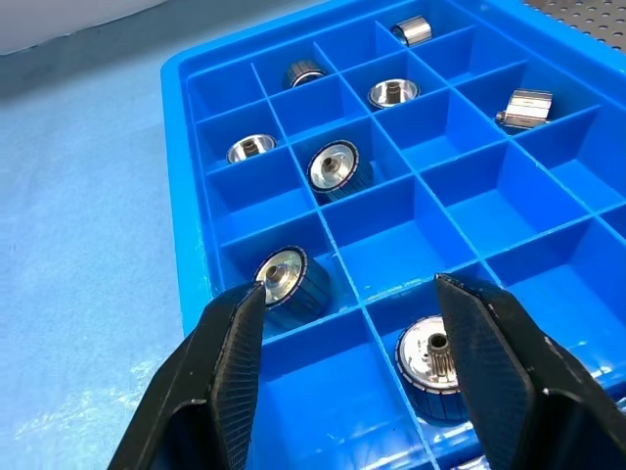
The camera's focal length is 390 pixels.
Camera distance of the point at (388, 228)?
1. 31.1 cm
2. 22.1 cm
Answer: 2
how much deeper in the frame is the point at (431, 18) than the point at (132, 331)
1. 4.3 cm
2. 6.3 cm
Answer: 2
Identify whichever of the point at (415, 243) and the point at (405, 92) lies farther from the camera.
1. the point at (415, 243)
2. the point at (405, 92)
Answer: 2
depth from camera for the point at (345, 176)
1. 22.0 cm
2. 13.2 cm
Answer: 1
Please tell me the depth of the point at (308, 313) as seen from the camera.
1. 2.6 cm
2. 5.1 cm
3. 9.7 cm
4. 18.6 cm
Answer: 4
Estimate how far the point at (132, 331) lies from the point at (308, 313) in the physical scene.
1. 6.3 cm
2. 12.5 cm
3. 3.1 cm
Answer: 2
need distance the point at (415, 243) to the point at (405, 92)
1. 5.9 cm
2. 11.2 cm
Answer: 2
What's the length of the vector from the point at (431, 18) to the point at (345, 176)?
1. 11.6 cm
2. 7.4 cm
3. 28.2 cm
4. 18.1 cm
Answer: 4
